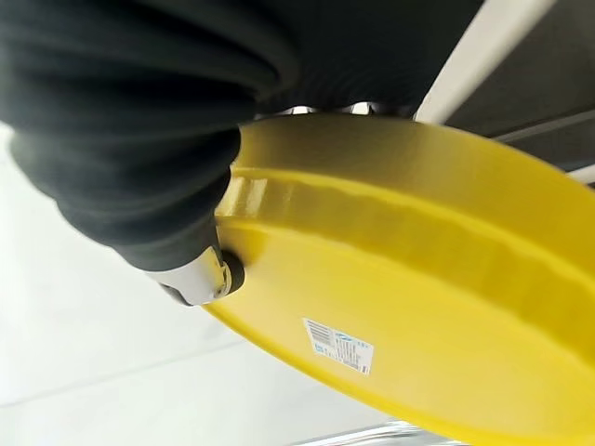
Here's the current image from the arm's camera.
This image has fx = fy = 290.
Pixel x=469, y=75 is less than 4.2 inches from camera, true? nope
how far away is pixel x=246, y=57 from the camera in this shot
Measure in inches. It's about 2.0 inches away.
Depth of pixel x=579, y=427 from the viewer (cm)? It's roughly 11.3 centimetres from the lens.
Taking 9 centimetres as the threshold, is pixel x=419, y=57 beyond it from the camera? nope
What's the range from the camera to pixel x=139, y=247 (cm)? Somewhere near 6.4 centimetres.
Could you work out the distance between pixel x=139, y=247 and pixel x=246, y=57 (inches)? Around 1.7 inches.
